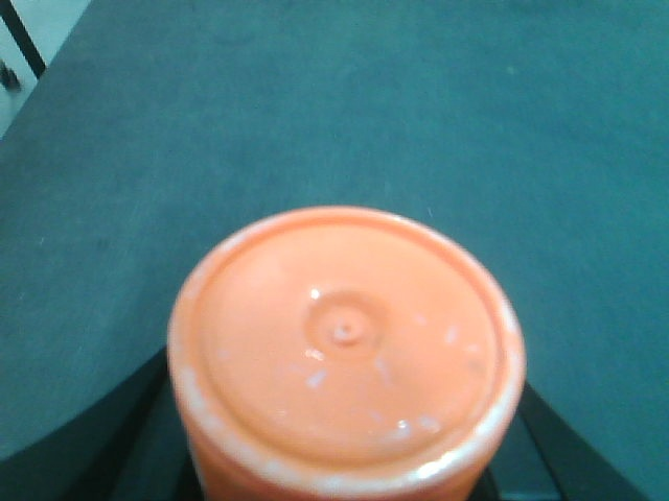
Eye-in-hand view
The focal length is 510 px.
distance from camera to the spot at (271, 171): 43.0 cm
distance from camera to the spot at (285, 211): 40.5 cm
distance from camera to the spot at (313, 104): 47.5 cm
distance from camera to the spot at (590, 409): 31.1 cm
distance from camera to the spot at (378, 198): 40.9 cm
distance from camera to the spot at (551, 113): 45.8 cm
